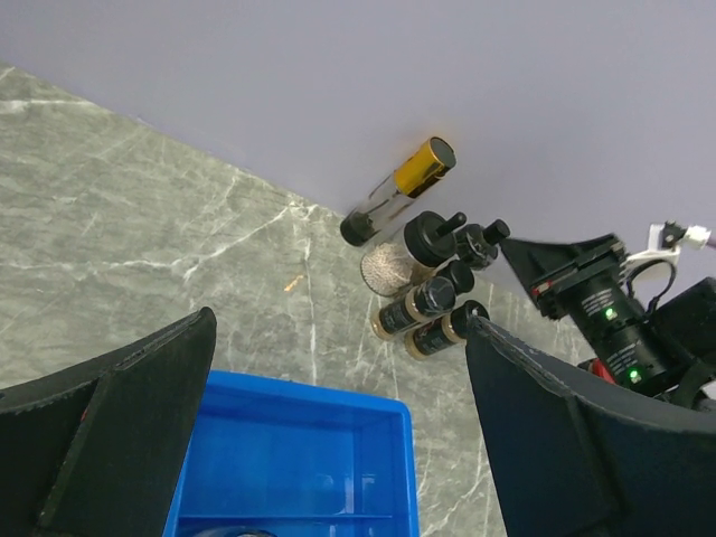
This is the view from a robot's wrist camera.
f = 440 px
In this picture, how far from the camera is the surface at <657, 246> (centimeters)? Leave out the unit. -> 43.1
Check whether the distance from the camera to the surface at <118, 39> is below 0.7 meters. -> Yes.
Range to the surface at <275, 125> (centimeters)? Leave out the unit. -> 47.0
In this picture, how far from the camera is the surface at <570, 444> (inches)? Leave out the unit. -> 3.0
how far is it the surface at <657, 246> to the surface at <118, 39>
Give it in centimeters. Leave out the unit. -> 55.1
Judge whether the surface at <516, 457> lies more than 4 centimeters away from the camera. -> Yes.
